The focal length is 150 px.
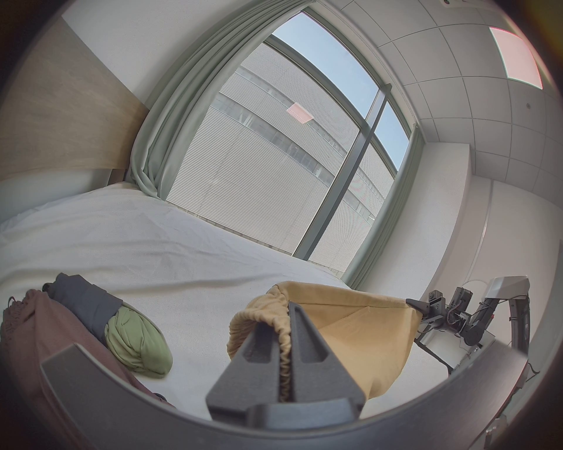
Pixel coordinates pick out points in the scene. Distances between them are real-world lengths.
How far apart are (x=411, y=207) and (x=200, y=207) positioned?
2521 millimetres

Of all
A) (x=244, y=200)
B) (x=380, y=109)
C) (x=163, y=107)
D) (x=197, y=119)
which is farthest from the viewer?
(x=380, y=109)

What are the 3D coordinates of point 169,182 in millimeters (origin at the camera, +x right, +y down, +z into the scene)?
(-740, -282, 848)

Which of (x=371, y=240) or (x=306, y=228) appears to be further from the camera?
(x=371, y=240)

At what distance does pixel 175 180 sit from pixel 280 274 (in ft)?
3.111

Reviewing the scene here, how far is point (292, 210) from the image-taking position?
1.397 metres

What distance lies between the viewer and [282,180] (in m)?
1.267

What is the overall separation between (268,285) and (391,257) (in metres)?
1.868

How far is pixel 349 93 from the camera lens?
4.155 feet

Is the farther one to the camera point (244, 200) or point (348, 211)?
point (348, 211)

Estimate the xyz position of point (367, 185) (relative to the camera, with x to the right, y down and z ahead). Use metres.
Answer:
(1.011, -0.460, 1.603)

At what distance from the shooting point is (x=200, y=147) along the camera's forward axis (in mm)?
918

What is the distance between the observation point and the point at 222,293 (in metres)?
0.433

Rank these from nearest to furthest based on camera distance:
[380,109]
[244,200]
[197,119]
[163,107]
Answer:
[163,107] < [197,119] < [244,200] < [380,109]

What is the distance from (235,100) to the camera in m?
0.899

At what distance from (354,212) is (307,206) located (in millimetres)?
598

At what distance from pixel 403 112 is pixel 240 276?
9.905ft

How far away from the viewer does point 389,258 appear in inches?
68.03

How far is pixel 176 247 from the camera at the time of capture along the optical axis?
0.504 metres

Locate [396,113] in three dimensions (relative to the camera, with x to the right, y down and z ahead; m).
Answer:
(1.709, -1.662, 1.589)

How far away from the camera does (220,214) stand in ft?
3.712

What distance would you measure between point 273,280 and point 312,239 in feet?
2.752

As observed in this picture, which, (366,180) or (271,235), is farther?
(366,180)
